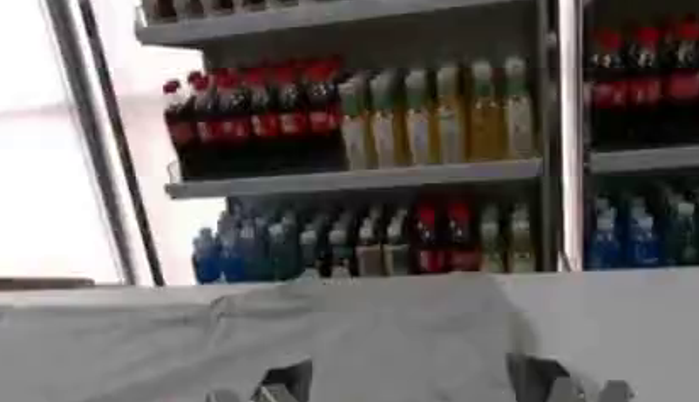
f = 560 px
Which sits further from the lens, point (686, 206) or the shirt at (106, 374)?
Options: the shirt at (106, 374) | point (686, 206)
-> point (686, 206)
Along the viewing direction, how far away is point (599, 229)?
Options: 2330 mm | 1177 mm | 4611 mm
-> 1177 mm
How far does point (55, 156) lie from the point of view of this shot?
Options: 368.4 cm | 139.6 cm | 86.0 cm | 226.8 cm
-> 226.8 cm
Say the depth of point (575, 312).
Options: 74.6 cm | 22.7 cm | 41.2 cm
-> 41.2 cm
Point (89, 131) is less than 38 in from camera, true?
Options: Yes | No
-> No
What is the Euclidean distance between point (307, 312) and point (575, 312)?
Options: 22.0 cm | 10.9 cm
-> 22.0 cm
